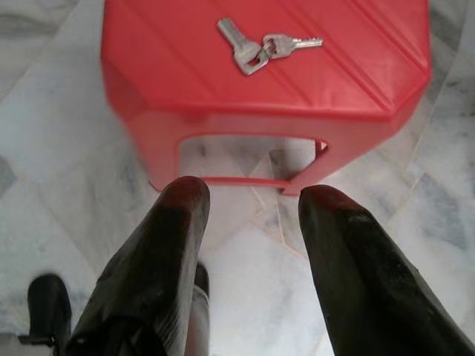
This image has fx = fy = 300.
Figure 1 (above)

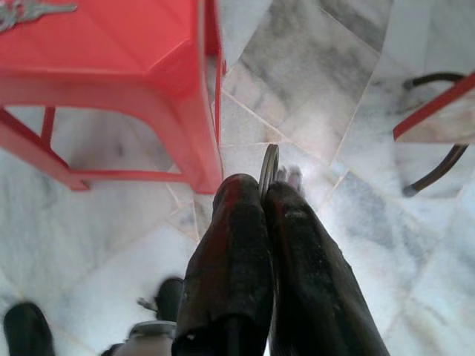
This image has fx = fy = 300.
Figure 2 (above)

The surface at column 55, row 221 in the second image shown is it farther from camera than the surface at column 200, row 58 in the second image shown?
Yes
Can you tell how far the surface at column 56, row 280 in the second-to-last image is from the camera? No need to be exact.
Its depth is about 60 centimeters.
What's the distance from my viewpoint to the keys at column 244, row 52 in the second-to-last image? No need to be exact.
Its depth is about 23 centimeters.
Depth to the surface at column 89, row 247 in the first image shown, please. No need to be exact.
About 62 centimeters from the camera.
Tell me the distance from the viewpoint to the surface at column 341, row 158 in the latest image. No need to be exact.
Maybe 72 centimeters.
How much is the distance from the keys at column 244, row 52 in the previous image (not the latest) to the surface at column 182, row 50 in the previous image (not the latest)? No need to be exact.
Just about 5 centimeters.
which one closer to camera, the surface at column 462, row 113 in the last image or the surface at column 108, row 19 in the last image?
The surface at column 108, row 19 in the last image, by the look of it.
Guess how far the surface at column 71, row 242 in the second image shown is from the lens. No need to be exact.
Maybe 63 centimeters.
